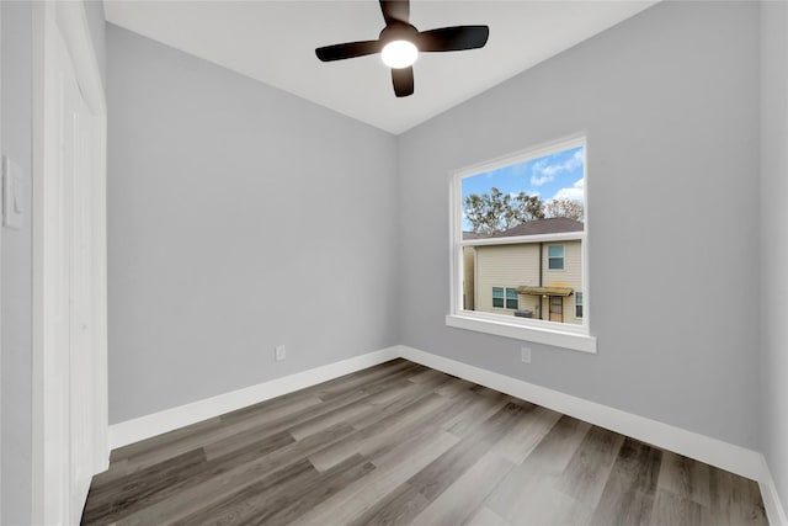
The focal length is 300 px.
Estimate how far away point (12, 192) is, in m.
0.64
